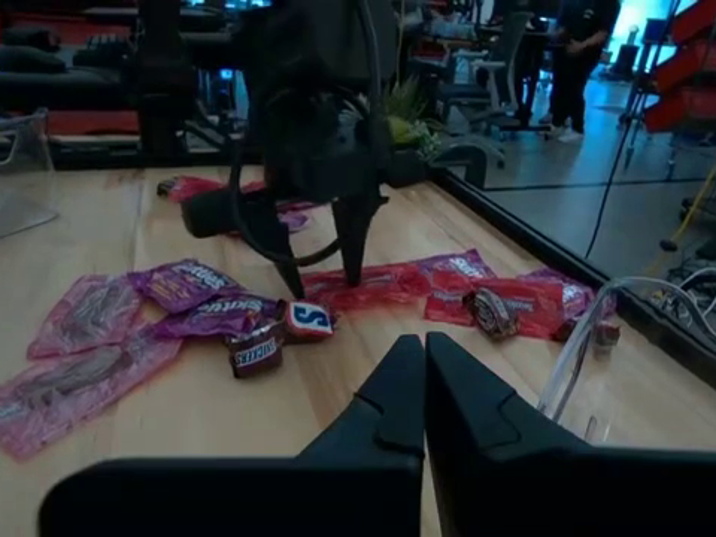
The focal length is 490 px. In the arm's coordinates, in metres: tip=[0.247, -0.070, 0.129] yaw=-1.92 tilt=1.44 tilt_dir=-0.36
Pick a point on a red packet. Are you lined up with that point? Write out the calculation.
Red packet: at (397, 281)
Where the gripper would land if it went straight down: below the picture
Offset right in the picture ~ 0.027 m
Offset up in the picture ~ 0.286 m
Picture right, in the arm's axes = (cos(yaw), sin(yaw)) = (cos(-1.92), sin(-1.92)) = (-0.342, -0.940)
Picture up, in the arm's axes = (-sin(yaw), cos(yaw)) = (0.940, -0.342)
Move = offset right * picture right + offset up * picture up = 0.027 * (-0.342, -0.940) + 0.286 * (0.940, -0.342) = (0.260, -0.123) m
Goal = tip + move = (0.247, -0.070) + (0.260, -0.123) = (0.507, -0.193) m
Length of the move = sqrt(0.260**2 + (-0.123)**2) = 0.288 m
Lined up (within 0.02 m)? 0.288 >= 0.02, so no
